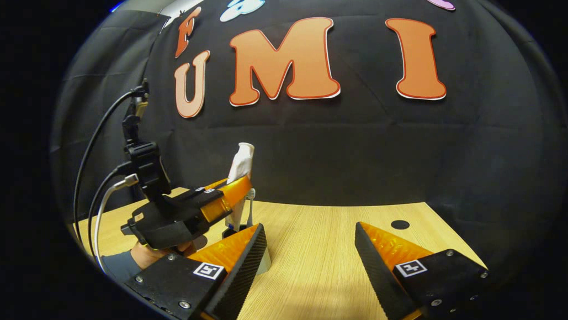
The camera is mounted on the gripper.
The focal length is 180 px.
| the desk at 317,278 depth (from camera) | 249 millimetres |
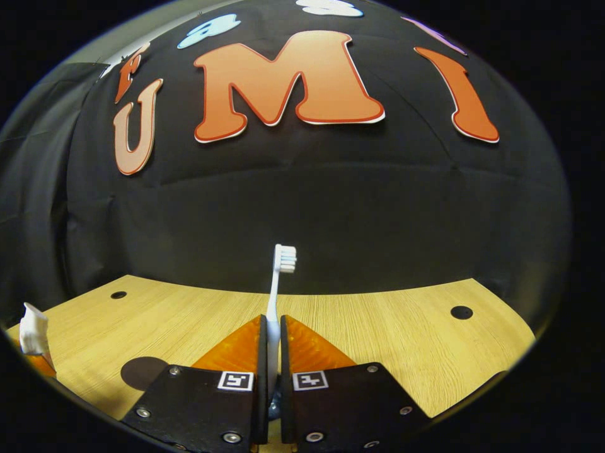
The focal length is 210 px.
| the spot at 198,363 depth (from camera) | 65 millimetres |
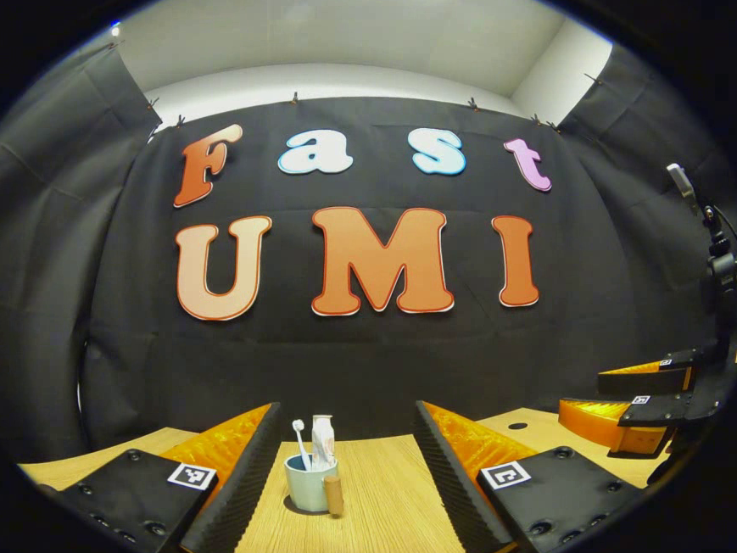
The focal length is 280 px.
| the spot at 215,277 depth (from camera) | 717 millimetres |
